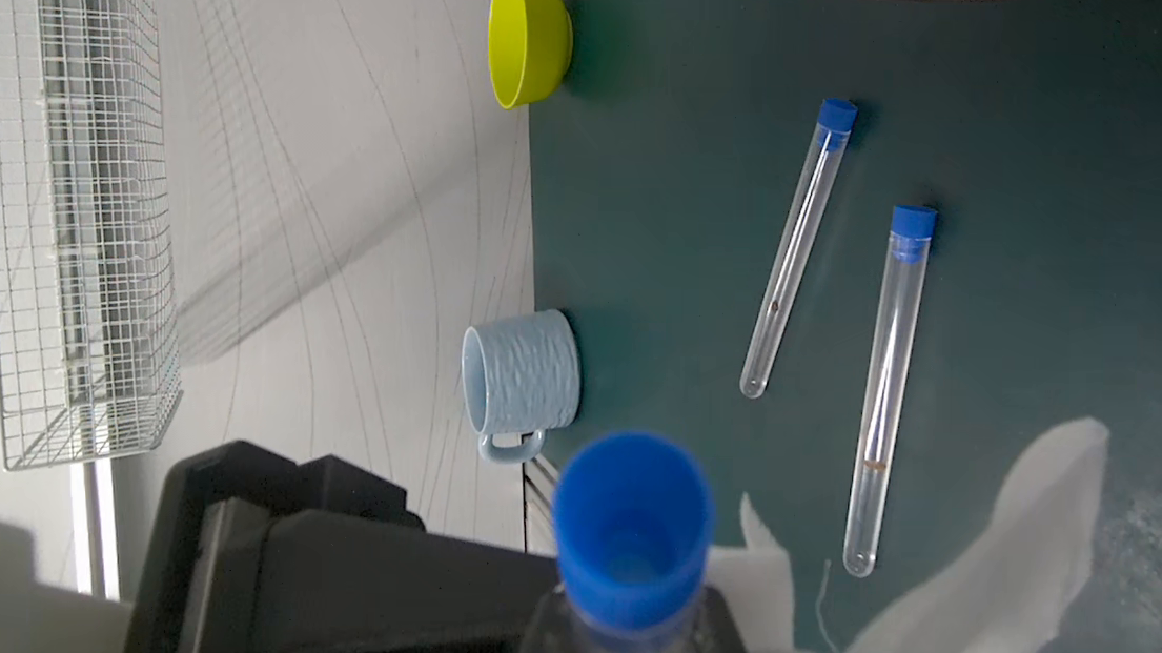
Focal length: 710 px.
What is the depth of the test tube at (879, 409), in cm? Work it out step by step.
Real size: about 16.4 cm
Edges: (851, 573), (916, 206)
Size in the image = sqrt((916 - 851)^2 + (573 - 206)^2) = 373 px
Depth = focal length * real size / size in the image = 710 * 16.4 / 373 = 31.2 cm
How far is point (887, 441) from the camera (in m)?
0.306
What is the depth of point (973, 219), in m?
0.267
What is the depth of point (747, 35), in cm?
38.6
